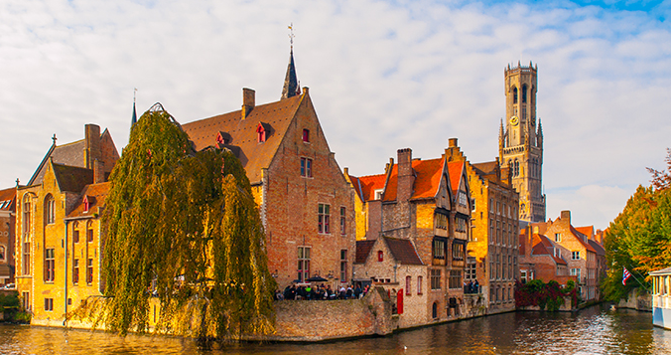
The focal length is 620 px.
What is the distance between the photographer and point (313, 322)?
3062cm

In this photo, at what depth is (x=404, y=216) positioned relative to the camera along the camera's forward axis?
42395 millimetres

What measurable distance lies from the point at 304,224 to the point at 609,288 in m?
29.9

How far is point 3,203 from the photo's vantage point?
191ft

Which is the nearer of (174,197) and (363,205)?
(174,197)

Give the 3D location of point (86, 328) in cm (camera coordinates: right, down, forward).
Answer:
(-1493, 906, 3709)

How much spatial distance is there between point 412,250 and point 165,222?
1938 cm

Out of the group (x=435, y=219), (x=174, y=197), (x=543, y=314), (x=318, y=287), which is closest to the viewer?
(x=174, y=197)

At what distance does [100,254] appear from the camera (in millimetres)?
36803

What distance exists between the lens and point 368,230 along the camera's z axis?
147ft

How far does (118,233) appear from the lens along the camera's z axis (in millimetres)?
26096

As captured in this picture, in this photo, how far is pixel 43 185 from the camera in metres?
42.3

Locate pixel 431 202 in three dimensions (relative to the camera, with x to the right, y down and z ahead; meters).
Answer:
(6.42, 1.66, 41.29)

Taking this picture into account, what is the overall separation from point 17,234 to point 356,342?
28.1 metres

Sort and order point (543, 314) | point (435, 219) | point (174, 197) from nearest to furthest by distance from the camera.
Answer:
point (174, 197) < point (435, 219) < point (543, 314)

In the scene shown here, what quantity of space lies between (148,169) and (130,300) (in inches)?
224

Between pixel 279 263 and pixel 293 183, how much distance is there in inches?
191

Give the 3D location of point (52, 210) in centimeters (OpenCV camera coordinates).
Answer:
(-1926, 223, 4197)

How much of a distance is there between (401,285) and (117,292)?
57.4ft

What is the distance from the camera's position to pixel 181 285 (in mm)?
27405

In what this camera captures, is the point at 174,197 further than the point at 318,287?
No

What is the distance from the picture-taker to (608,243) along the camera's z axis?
188 feet

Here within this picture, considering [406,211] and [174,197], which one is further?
[406,211]
